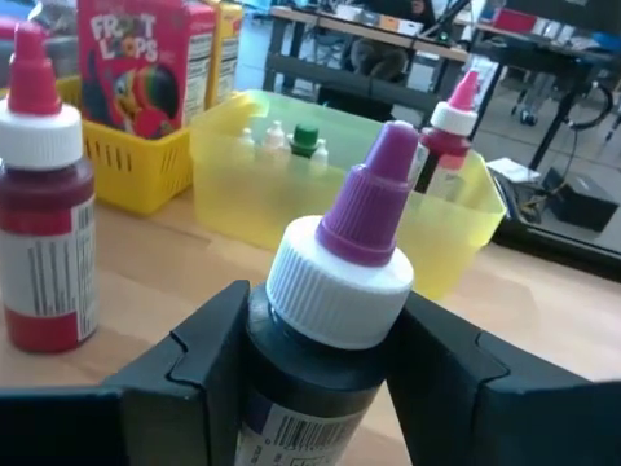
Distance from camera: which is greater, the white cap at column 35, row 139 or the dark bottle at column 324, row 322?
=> the white cap
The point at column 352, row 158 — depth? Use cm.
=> approx. 33.9 cm
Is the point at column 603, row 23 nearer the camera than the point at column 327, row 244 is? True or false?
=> false
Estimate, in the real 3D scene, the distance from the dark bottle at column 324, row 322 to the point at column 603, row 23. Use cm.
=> approx. 313.4 cm
